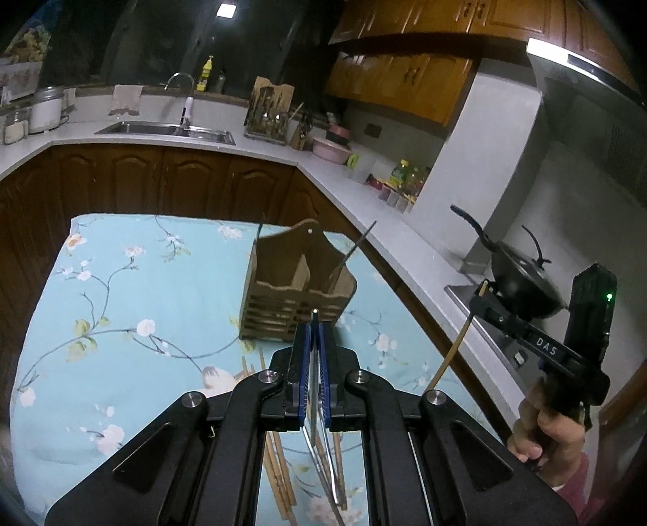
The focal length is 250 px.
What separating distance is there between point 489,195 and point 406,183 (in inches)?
24.32

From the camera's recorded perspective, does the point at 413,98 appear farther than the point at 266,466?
Yes

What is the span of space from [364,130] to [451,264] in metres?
1.302

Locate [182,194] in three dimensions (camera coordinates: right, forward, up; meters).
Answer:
(-0.681, 1.158, 0.380)

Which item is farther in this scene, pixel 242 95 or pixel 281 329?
pixel 242 95

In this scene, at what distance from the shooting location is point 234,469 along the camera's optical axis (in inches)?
1.57

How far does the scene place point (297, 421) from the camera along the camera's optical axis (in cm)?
6.4

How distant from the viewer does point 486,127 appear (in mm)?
660

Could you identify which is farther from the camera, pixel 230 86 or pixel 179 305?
pixel 230 86

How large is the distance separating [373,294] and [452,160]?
678 millimetres

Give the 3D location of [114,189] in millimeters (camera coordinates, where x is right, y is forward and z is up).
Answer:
(-1030, 961, 398)

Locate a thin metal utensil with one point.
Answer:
(314, 384)

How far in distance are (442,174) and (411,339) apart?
0.717m

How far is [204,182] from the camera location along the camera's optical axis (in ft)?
3.852

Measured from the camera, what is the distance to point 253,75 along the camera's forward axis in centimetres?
139.2

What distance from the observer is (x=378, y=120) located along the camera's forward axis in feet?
4.955

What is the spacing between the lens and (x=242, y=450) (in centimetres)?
4.6

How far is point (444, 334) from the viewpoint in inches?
20.65
